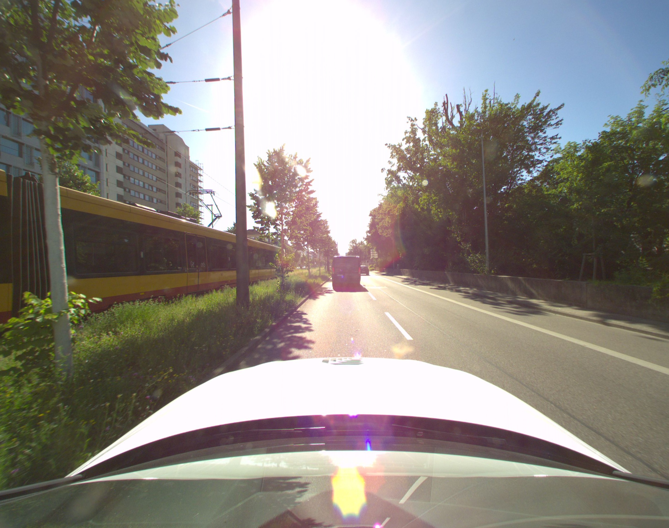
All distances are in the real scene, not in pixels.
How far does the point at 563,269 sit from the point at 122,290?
1708 centimetres

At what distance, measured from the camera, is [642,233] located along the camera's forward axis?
7.58 m

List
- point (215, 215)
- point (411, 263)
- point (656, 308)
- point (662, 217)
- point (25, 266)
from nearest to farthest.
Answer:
point (25, 266) < point (656, 308) < point (662, 217) < point (215, 215) < point (411, 263)

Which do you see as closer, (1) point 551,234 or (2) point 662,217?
(2) point 662,217

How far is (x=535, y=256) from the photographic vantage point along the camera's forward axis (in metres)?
11.2

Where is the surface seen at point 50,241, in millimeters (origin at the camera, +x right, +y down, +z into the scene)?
(-3292, -241, 2854)

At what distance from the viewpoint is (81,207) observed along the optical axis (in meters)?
6.03

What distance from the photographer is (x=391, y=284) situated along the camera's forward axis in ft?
62.9

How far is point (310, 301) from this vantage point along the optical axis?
10.7m

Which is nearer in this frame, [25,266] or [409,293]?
[25,266]

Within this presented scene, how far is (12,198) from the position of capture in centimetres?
483

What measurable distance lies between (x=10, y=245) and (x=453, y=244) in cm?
2084

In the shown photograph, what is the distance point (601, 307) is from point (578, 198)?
3839mm

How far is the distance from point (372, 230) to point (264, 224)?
120 feet

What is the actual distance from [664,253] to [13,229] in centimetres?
1636

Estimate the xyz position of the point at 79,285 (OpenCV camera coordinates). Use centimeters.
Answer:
(-609, 53, 588)

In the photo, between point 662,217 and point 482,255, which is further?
point 482,255

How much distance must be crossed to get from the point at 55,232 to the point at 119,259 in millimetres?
4950

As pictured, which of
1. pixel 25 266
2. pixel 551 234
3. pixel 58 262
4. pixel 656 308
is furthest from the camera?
pixel 551 234

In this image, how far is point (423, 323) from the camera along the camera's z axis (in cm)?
646

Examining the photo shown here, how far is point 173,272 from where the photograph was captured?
9072 millimetres

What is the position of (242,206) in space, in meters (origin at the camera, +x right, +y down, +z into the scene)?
(-2.99, -1.72, 7.76)

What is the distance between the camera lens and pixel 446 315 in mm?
7341
